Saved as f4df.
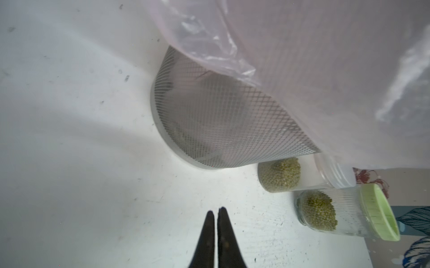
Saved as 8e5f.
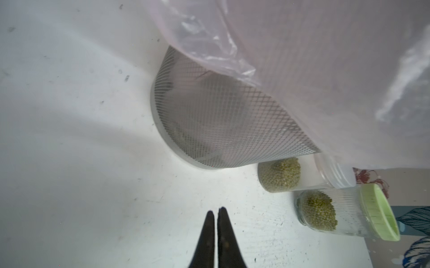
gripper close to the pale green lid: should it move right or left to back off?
left
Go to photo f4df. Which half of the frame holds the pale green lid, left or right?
right
